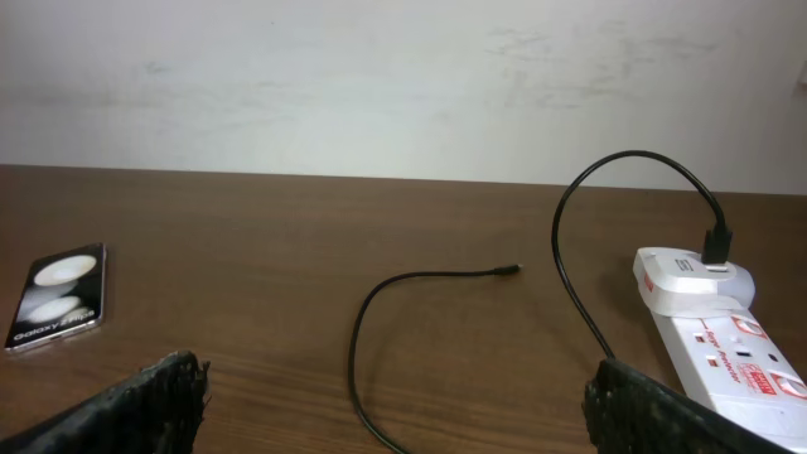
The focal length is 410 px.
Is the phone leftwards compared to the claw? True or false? True.
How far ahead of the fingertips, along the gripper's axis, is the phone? 24.6 cm more.
